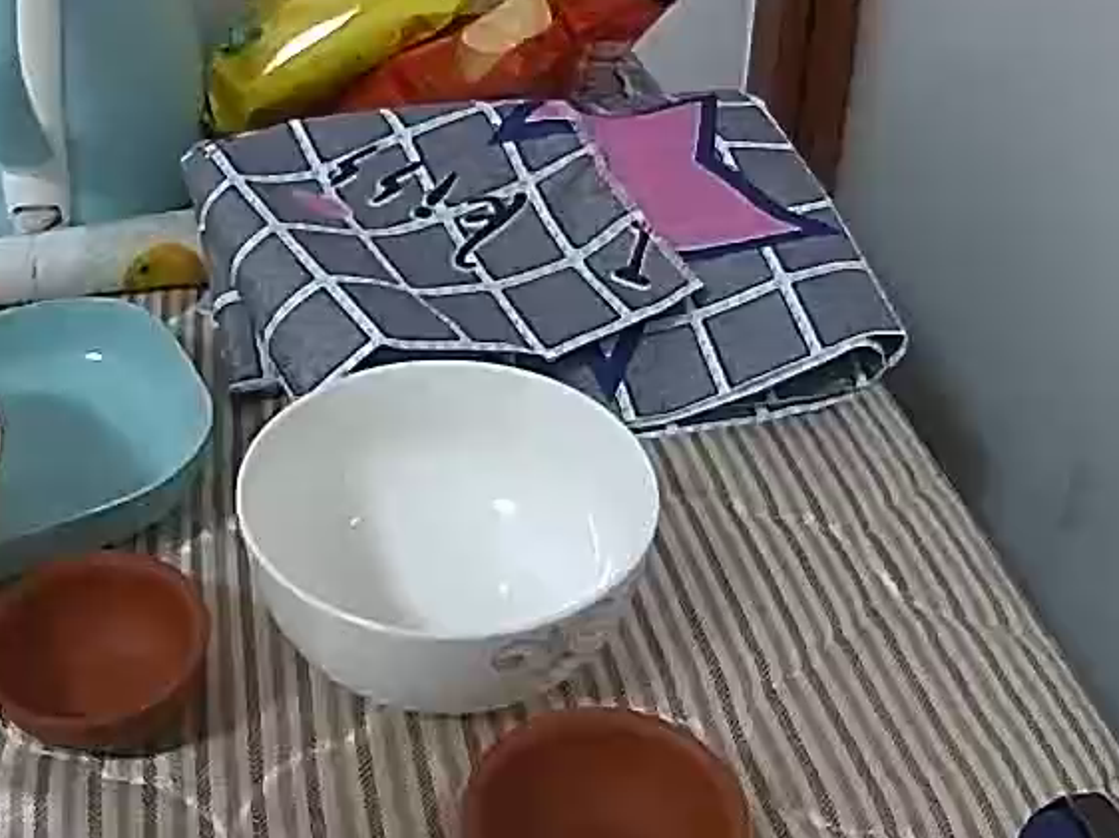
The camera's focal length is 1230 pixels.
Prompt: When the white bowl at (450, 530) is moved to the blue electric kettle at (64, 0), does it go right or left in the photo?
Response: left

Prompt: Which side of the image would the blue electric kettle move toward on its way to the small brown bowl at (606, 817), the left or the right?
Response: right

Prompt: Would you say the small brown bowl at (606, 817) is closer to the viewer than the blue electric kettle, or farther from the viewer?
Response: closer

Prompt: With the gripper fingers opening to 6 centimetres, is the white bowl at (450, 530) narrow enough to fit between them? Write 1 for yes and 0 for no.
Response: 0

